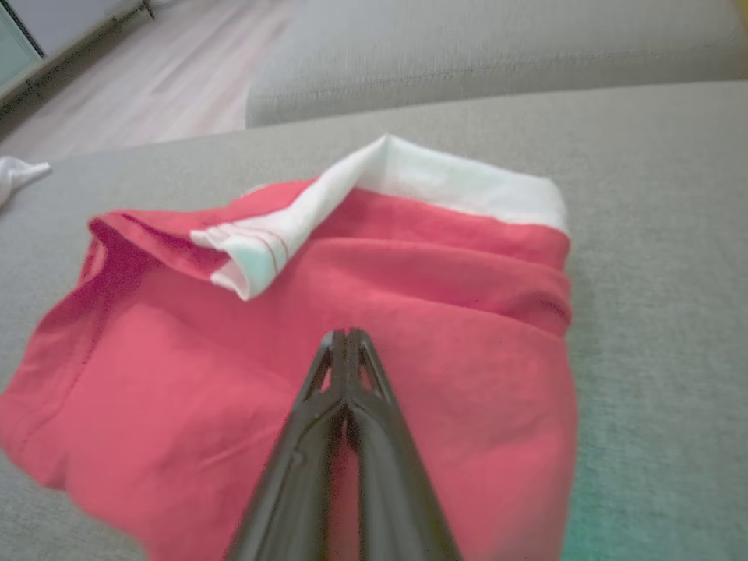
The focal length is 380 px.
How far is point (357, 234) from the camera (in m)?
0.139
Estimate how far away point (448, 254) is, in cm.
11.9
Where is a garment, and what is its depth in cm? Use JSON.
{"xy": [407, 248], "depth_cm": 11.9}
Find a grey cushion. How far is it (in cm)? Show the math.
Position in the image: (366, 55)
Opposite edges: (265, 65), (738, 18)
Size in the image = √((738 − 265)² + (65 − 18)²) = 475 px
True size ≈ 50.6 cm
Distance = focal length × true size ÷ size in the image = 380 × 50.6 ÷ 475 = 40.5 cm
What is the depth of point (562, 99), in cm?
25.1
